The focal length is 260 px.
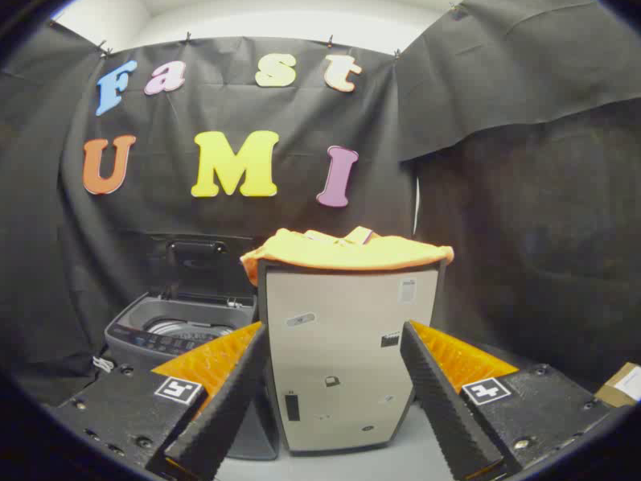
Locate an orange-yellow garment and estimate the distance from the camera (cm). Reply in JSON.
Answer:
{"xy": [345, 252], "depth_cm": 53.6}

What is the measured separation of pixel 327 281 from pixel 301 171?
735 mm

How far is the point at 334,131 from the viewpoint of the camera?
1.063 m

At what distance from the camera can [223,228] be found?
3.401 ft

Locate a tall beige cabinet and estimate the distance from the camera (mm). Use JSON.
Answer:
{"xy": [341, 359], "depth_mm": 504}

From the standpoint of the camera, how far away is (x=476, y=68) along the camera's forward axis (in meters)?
0.498

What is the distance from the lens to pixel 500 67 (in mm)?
412

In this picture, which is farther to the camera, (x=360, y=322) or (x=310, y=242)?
(x=310, y=242)

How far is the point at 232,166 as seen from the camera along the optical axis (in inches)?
39.15

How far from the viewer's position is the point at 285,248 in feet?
1.670

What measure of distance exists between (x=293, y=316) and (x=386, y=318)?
187 mm

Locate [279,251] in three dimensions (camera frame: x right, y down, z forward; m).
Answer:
(-0.075, 0.023, 0.471)

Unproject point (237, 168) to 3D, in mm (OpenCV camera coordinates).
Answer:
(-349, -336, 1001)

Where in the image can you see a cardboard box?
(626, 384)

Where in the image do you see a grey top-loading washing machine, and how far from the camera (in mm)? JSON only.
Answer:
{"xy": [173, 331], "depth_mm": 672}

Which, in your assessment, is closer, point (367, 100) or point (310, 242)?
point (310, 242)

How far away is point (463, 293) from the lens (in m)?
0.784

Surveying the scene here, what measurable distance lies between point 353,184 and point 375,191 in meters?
0.107

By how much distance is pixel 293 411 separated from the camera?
1.686 ft

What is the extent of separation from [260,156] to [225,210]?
295mm
